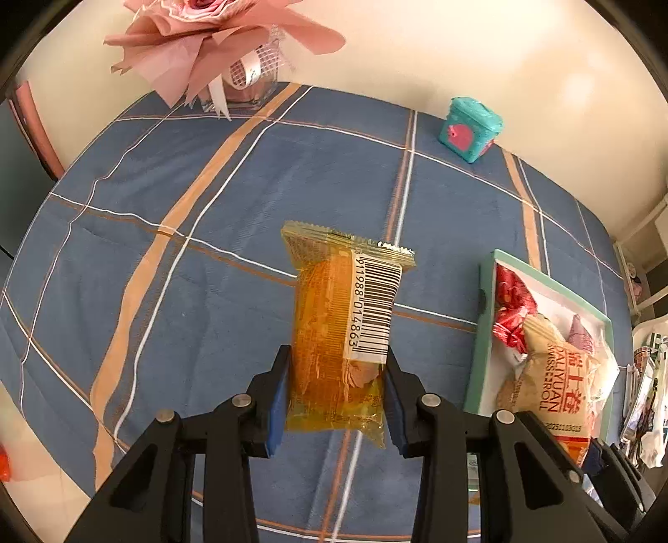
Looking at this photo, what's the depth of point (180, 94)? 8.6 inches
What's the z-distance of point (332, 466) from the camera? 6.3 inches
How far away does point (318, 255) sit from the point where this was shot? 4.4 inches
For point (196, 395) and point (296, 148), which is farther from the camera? point (296, 148)
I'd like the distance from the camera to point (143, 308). 7.5 inches
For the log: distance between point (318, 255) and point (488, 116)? 14.4 inches
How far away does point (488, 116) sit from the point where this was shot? 10.3 inches
